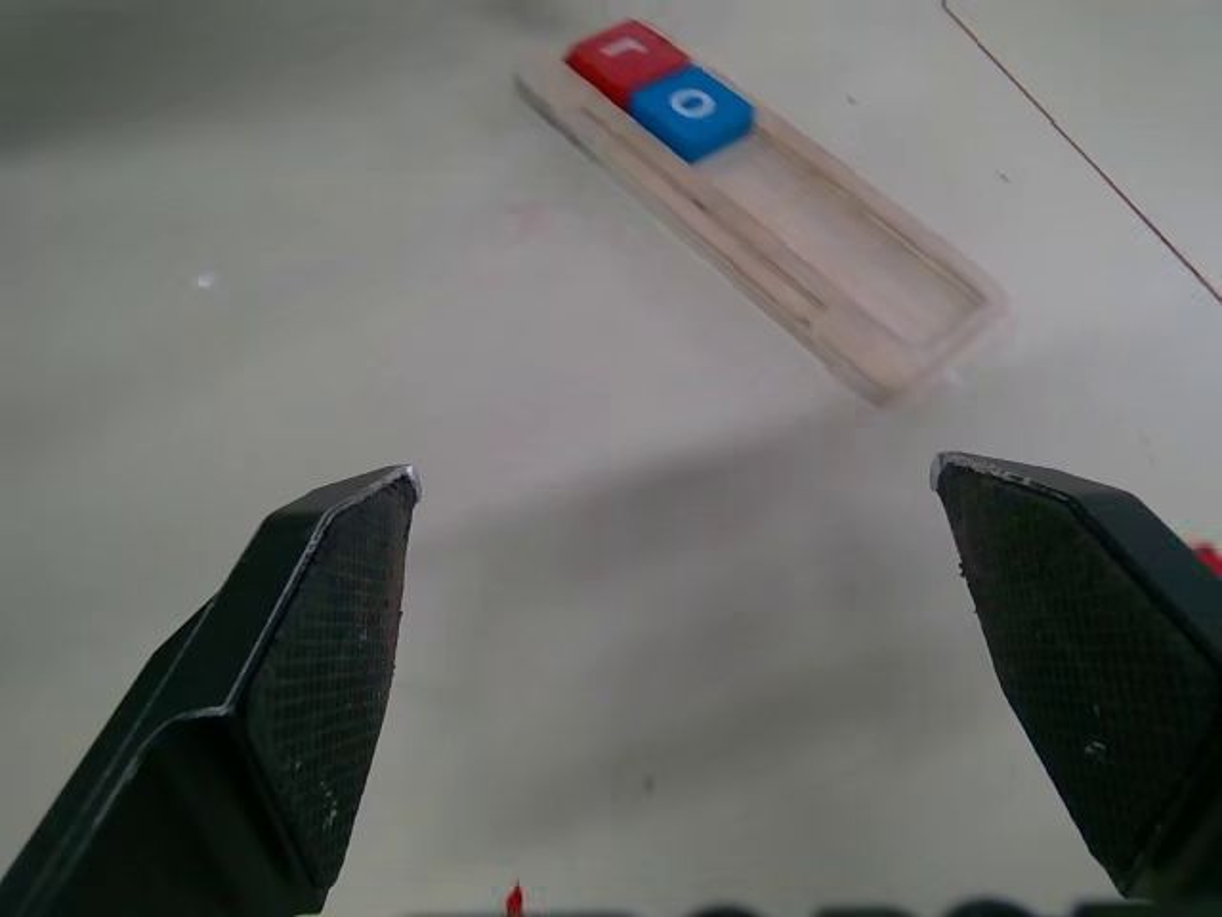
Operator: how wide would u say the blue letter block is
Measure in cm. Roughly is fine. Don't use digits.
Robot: three centimetres
